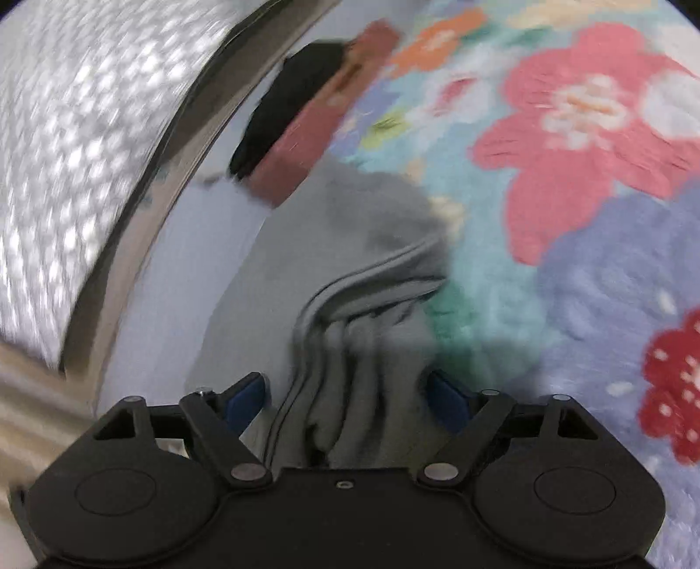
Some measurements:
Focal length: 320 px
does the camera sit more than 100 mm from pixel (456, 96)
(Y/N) Y
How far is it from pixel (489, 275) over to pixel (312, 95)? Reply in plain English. distance from pixel (489, 275) to pixel (312, 95) is roughly 514 mm
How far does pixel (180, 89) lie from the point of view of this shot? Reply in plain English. Measured from the camera, pixel (180, 89) is 571 mm away.
